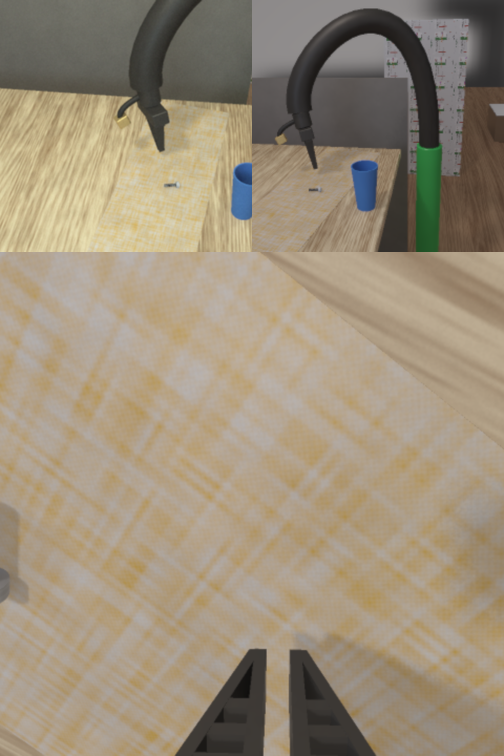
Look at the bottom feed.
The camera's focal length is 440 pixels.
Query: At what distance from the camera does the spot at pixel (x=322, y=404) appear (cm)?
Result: 10.8
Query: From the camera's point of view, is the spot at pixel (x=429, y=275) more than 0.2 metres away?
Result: no
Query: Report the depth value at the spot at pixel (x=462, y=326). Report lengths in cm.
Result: 9.6
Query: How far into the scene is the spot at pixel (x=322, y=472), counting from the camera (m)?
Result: 0.114
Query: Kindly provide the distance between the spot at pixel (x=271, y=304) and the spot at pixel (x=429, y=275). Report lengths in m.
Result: 0.035
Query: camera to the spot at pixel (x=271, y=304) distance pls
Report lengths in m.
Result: 0.102
